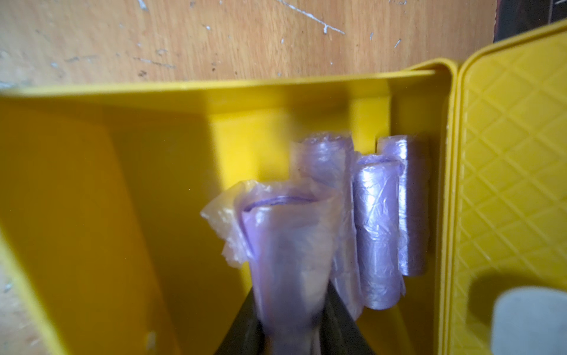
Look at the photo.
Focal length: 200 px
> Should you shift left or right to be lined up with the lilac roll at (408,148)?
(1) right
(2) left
(1) right
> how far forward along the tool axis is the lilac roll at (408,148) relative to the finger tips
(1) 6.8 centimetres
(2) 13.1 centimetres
(1) 6.8 centimetres
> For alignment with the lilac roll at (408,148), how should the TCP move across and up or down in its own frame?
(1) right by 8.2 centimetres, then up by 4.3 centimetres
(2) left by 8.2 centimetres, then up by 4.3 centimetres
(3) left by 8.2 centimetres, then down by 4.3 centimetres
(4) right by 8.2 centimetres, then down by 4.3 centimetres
(1) right by 8.2 centimetres, then up by 4.3 centimetres
